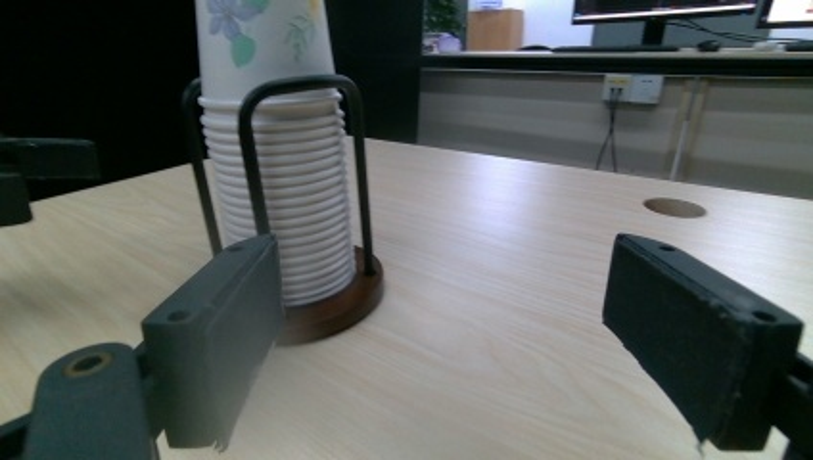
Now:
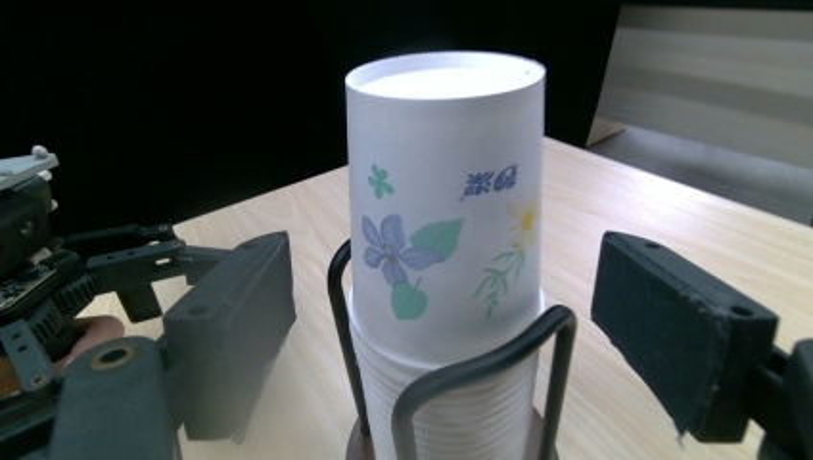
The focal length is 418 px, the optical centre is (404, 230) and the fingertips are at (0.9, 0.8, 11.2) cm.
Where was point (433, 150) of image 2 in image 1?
out of view
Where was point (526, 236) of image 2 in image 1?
[314, 13]
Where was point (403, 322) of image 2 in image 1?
[240, 69]
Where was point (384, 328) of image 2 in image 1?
[227, 84]
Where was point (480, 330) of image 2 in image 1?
[292, 69]
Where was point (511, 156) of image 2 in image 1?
out of view
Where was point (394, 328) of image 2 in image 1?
[234, 78]
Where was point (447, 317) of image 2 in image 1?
[270, 57]
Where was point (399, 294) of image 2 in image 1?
[236, 45]
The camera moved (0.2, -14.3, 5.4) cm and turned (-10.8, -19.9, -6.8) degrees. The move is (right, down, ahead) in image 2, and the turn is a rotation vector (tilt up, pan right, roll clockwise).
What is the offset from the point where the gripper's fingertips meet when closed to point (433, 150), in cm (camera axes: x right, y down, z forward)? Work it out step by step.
In image 1: out of view, so can't triangulate
Depth: about 10.5 cm
Right of the camera = (x - centre x) * depth / focal length = (433 - 404) * 10.5 / 418 = 0.7 cm
Down from the camera = (y - centre y) * depth / focal length = (150 - 230) * 10.5 / 418 = -2.0 cm
Offset = (right, down, depth) - fingertips = (0.7, -2.0, 10.5) - (0.9, 0.8, 11.2) = (-0.2, -2.8, -0.7) cm
Is that point where the fingertips would close? no
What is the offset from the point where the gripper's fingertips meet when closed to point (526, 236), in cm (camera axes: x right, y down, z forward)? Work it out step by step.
In image 1: (314, 13)
Lens distortion: small
Without the rotation = (314, 13) rotated by (10.8, 19.9, 6.8) degrees = (494, -100)
Disparity in y = -100 - 236 = -336 px
Pixels from centre = -100 - 230 = -330 px
Depth = (focal length * move down - pixels from centre * move ahead) / disparity = (418 * (-14.3) - (-330) * 5.4) / (-336) = (-5977.4 - (-1782)) / (-336) = -4195.4 / (-336) = 12.5 cm
Right of the camera = (x - centre x) * depth / focal length = (526 - 404) * 12.5 / 418 = 3.6 cm
Down from the camera = (y - centre y) * depth / focal length = (236 - 230) * 12.5 / 418 = 0.2 cm
Offset = (right, down, depth) - fingertips = (3.6, 0.2, 12.5) - (0.9, 0.8, 11.2) = (2.7, -0.6, 1.3) cm
Is that point where the fingertips would close? maybe
